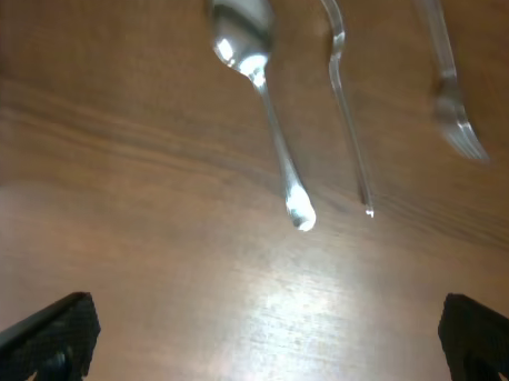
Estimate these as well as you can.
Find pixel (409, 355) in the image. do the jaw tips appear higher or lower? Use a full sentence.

The jaw tips are higher in the image.

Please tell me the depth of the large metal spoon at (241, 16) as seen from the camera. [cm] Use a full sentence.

The photo places the large metal spoon at (241, 16) at a depth of 23.7 cm.

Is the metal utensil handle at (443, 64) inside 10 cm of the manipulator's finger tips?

No

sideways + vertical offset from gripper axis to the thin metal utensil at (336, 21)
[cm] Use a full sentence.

Lining the jaws up with the thin metal utensil at (336, 21) requires a translation of 4.7 cm to the right and 6.8 cm up.

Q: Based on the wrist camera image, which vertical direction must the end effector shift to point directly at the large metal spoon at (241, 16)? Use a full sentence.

Pointing the TCP at the large metal spoon at (241, 16) means moving it in the image up.

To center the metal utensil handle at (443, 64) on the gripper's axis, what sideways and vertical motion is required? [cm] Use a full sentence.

It's 12.9 cm to the right and 3.9 cm up in the gripper's frame.

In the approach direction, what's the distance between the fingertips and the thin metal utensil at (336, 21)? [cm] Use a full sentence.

The approach depth from the fingertips to the thin metal utensil at (336, 21) is about 19.5 cm.

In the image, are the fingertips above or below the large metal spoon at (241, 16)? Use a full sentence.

In the image, the fingertips are below the large metal spoon at (241, 16).

